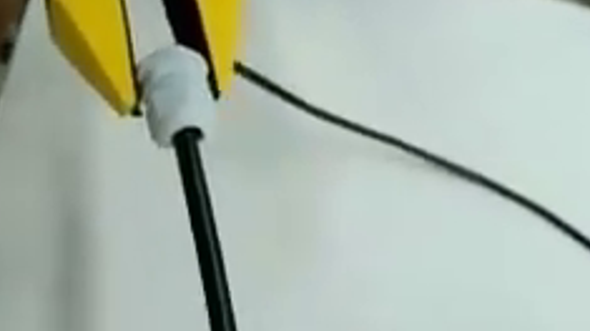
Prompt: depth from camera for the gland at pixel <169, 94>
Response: 5.6 in.

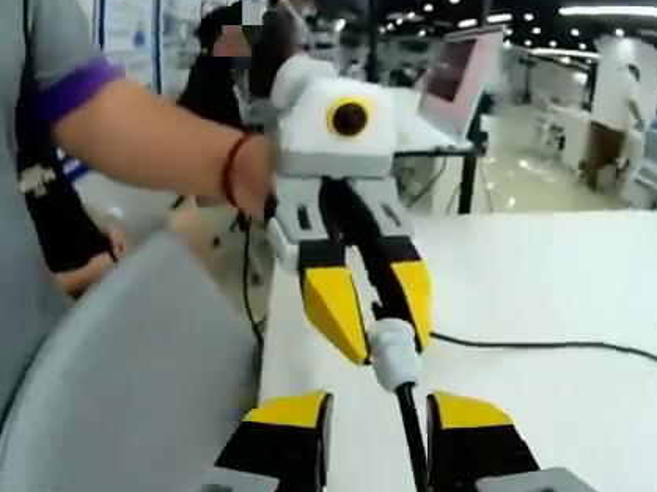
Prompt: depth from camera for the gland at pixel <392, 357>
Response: 5.1 in.

